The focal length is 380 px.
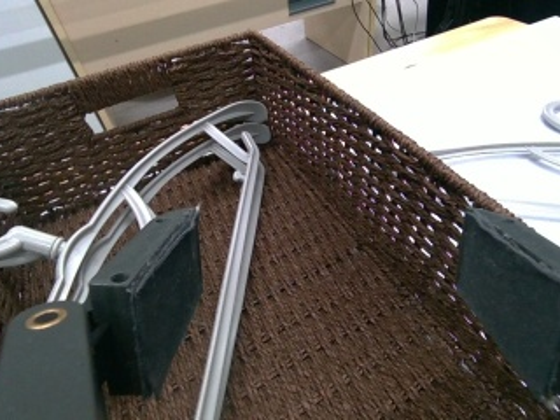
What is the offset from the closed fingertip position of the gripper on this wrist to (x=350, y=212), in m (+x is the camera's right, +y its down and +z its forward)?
(0.043, -0.005, 0.185)

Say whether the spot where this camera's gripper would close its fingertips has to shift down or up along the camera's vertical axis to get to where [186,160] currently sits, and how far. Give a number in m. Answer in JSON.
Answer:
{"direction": "up", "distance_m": 0.051}

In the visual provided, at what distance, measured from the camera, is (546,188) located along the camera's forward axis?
32.9 centimetres

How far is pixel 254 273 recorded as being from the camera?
0.294m

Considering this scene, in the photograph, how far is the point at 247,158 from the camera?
341 mm

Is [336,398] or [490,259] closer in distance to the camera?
[490,259]

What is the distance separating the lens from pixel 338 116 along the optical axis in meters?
0.259

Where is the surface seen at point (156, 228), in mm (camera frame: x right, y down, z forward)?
(-29, 4, 90)

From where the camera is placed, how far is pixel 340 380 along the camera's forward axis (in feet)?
0.757

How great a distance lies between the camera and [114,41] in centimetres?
125.8

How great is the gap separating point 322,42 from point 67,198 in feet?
6.155

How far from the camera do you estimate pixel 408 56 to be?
577 millimetres

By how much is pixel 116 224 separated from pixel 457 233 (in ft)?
0.713

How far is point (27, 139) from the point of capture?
31.5cm

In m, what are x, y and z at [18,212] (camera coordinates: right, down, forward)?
(-0.236, 0.002, 0.347)

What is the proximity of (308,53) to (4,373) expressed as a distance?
2.097m

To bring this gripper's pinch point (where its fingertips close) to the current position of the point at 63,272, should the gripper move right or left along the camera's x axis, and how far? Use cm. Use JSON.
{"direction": "left", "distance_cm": 13.4}

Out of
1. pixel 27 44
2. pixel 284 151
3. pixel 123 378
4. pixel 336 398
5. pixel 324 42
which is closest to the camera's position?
pixel 123 378

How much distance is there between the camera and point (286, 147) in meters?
0.378

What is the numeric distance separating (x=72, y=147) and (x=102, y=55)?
111.4cm

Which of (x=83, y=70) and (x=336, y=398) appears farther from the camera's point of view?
(x=83, y=70)

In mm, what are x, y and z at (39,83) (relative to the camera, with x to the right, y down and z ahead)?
(-753, -398, 1202)

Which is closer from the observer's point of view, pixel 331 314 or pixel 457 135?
pixel 331 314

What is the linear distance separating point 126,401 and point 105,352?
0.675 ft

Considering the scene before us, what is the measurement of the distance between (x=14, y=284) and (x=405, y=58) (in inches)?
22.10

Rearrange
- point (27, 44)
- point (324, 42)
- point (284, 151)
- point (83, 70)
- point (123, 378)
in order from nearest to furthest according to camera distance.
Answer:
point (123, 378) → point (284, 151) → point (27, 44) → point (83, 70) → point (324, 42)

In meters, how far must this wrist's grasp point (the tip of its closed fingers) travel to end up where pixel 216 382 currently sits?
0.145
